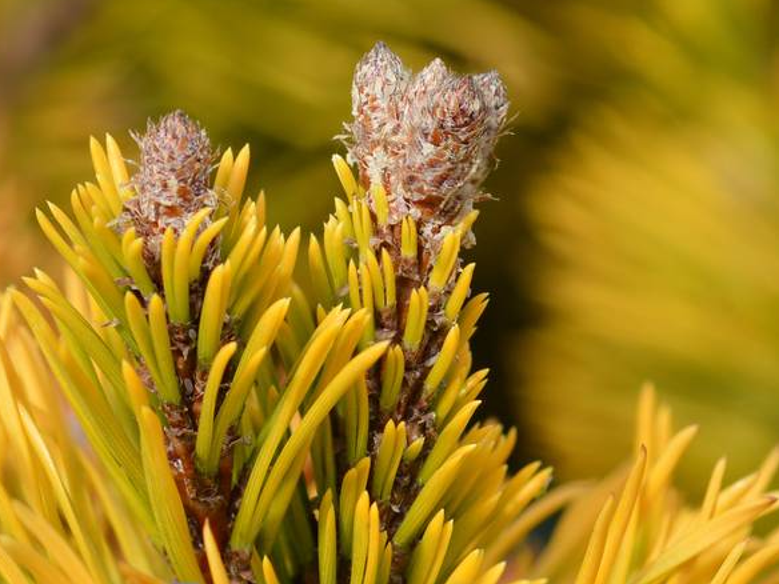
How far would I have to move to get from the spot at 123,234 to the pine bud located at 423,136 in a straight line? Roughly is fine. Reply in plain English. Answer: Measured point to point, the spot at 123,234 and the pine bud located at 423,136 are 17 mm apart.
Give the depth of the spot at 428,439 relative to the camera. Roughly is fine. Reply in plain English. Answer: From the lens, the spot at 428,439 is about 155 mm away.
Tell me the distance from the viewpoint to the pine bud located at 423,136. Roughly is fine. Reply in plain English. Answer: The pine bud located at 423,136 sits 149 mm from the camera.
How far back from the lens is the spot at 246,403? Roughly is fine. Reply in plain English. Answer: The spot at 246,403 lies at roughly 152 mm from the camera.
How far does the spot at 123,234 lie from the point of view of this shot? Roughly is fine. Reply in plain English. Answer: The picture puts the spot at 123,234 at a depth of 149 mm.
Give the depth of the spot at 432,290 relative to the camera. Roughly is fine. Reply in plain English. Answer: The depth at the spot at 432,290 is 151 mm.
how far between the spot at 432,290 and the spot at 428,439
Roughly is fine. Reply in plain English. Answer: The 3D distance between the spot at 432,290 and the spot at 428,439 comes to 9 mm.
